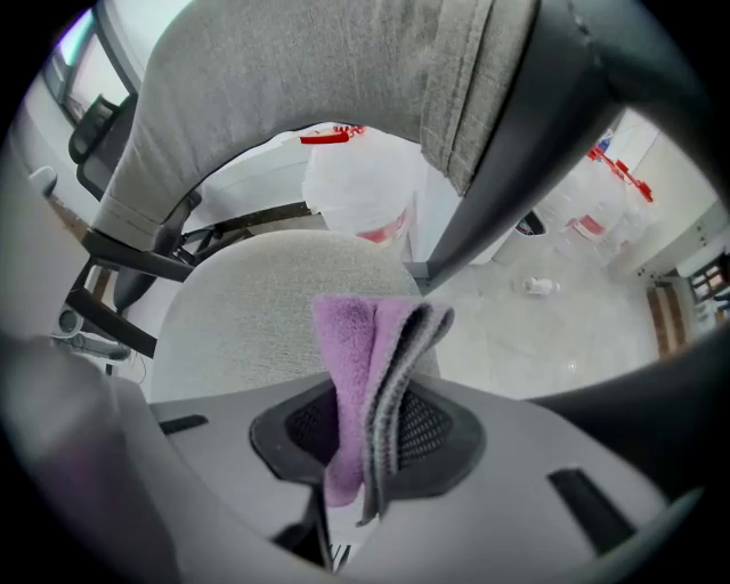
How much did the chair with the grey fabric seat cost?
I can't tell the chair's price from this photo.

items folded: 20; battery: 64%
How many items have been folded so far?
20 items.

How much farther from the camera is the surface at (243, 284) than the surface at (346, 388)? I need it in inches.
approx. 4 inches

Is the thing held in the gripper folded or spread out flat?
It's folded.

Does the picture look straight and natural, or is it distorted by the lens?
It's strongly distorted by a wide fisheye lens, with dark, rounded corners.

